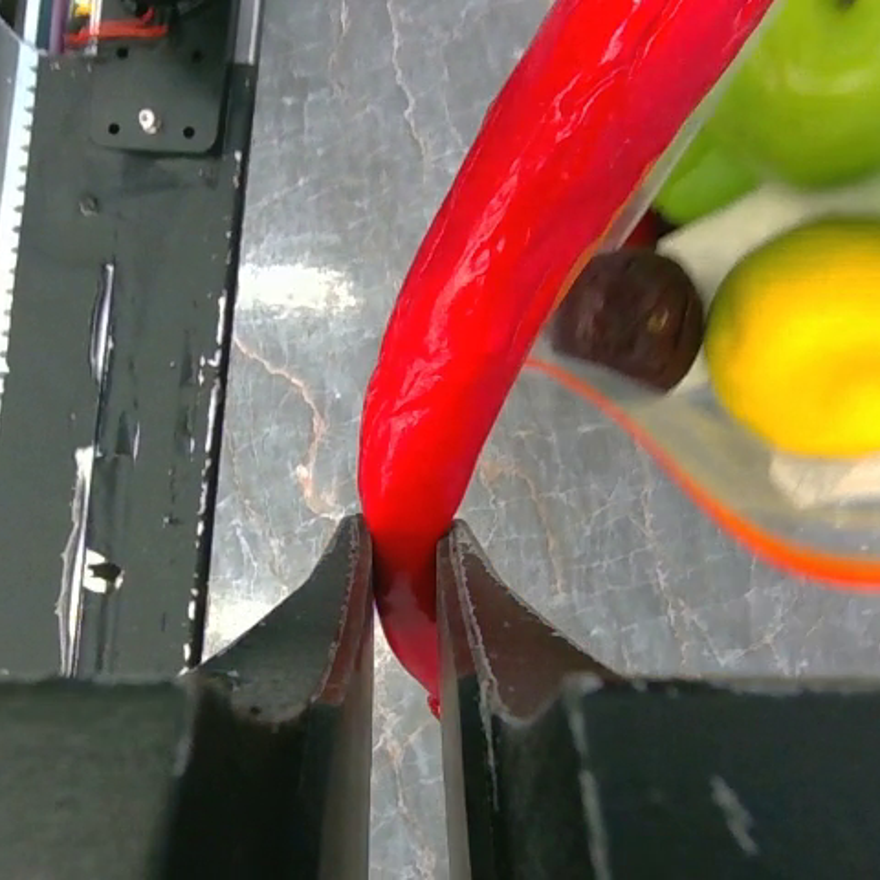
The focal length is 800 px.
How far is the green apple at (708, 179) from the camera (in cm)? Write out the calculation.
True span ≈ 2.6 cm
Endpoints: (671, 222), (730, 155)
Apparent span = √((730 - 671)² + (222 - 155)²) = 89 px
Depth = focal length · true span / apparent span = 800 · 2.6 / 89 = 23.4 cm
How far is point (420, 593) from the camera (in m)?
0.13
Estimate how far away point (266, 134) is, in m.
0.40
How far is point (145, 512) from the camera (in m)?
0.40
